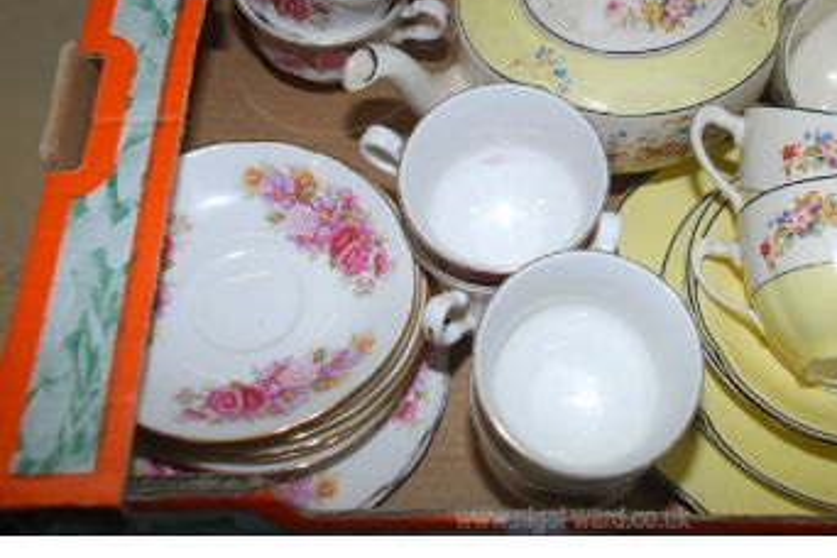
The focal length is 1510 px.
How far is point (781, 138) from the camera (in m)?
0.612
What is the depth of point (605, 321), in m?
0.637
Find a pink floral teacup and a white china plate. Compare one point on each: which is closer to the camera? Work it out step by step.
Pink floral teacup: at (828, 275), depth ≈ 59.1 cm
White china plate: at (272, 292), depth ≈ 66.3 cm
Depths: 59.1 < 66.3
Closer: pink floral teacup
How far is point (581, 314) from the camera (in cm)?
63.8
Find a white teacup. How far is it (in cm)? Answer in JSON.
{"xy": [495, 179], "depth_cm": 67.8}
